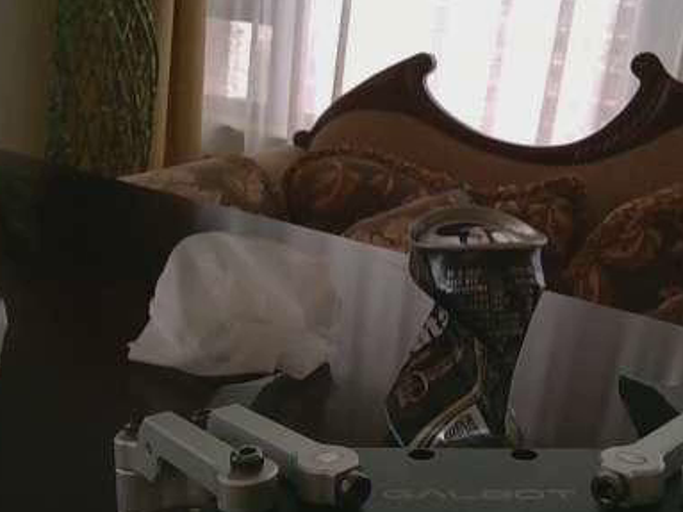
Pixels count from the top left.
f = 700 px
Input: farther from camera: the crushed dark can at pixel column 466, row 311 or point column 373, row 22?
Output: point column 373, row 22
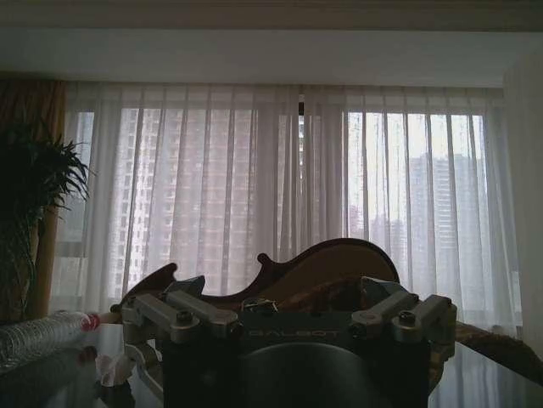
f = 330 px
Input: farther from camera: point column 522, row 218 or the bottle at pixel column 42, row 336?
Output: point column 522, row 218
